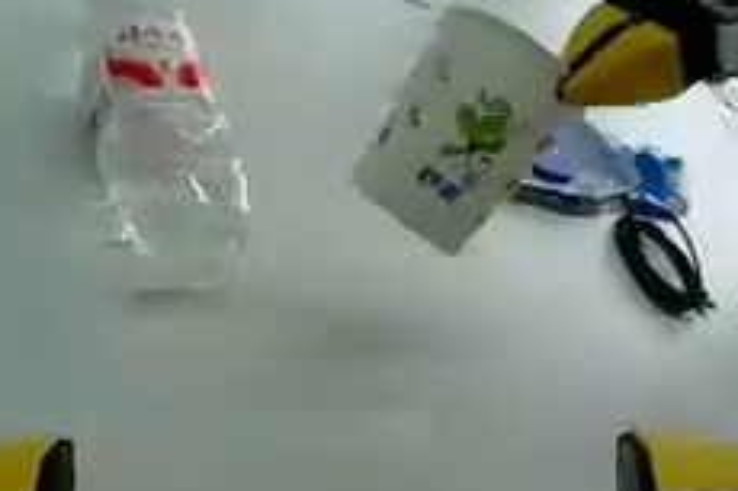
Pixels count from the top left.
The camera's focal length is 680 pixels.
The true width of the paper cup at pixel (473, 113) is 0.058 m.
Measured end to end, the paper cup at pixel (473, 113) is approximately 0.086 m.
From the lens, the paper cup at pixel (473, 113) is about 0.246 m away.
